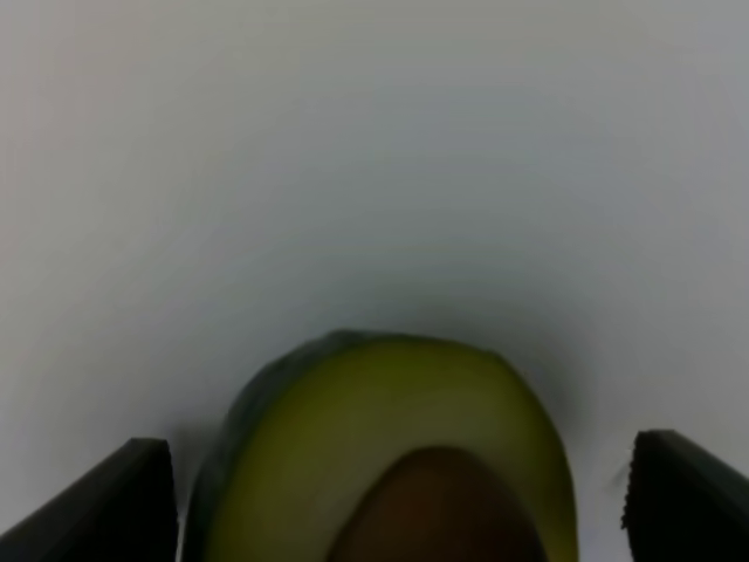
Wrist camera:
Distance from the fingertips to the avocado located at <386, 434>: 2.6 cm.
